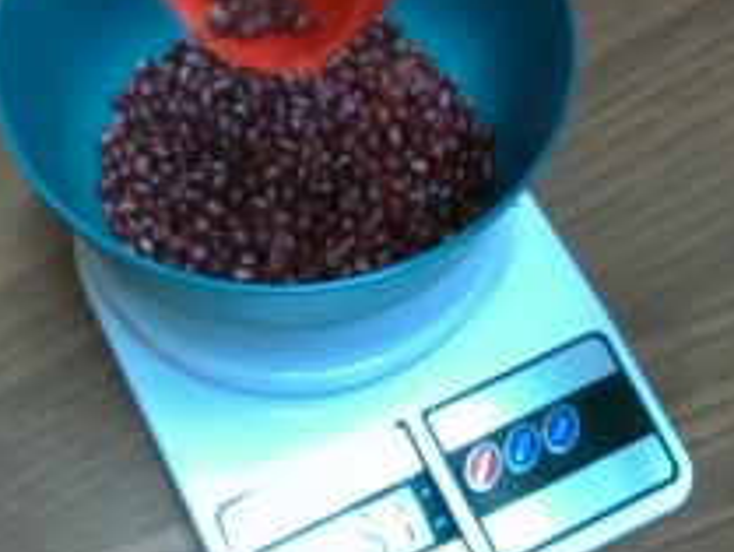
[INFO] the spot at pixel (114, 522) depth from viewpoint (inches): 14.5
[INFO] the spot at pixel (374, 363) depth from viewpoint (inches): 14.1
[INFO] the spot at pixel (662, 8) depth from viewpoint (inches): 18.8
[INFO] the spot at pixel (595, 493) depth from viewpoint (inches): 14.2
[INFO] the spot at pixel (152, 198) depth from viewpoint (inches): 14.6
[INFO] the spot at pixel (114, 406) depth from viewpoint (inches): 15.3
